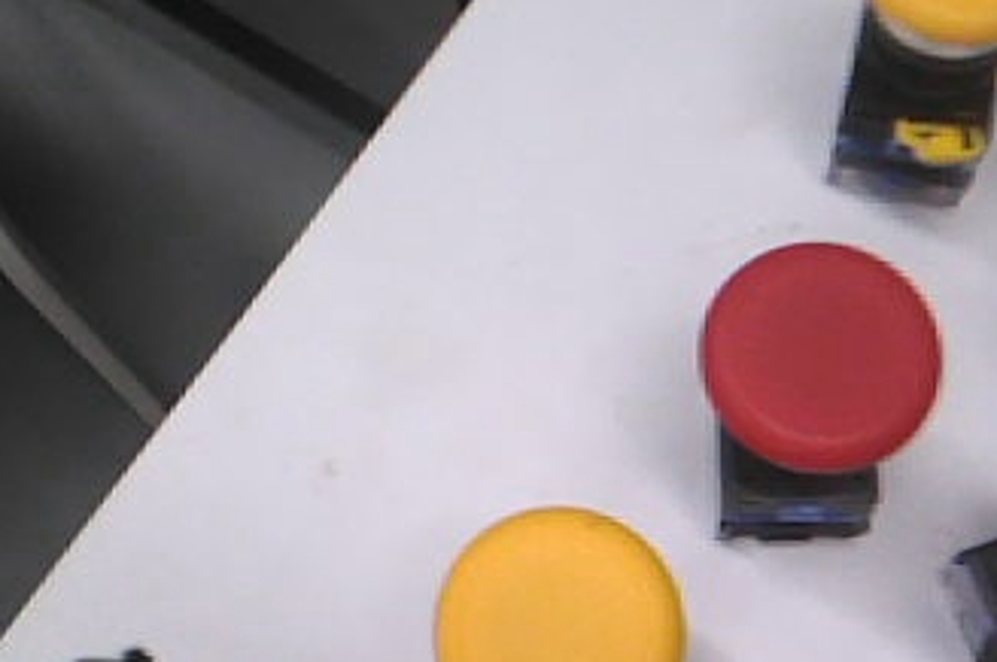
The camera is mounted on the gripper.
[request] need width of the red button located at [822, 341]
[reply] 0.037 m
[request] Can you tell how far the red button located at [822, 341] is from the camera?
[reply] 0.235 m
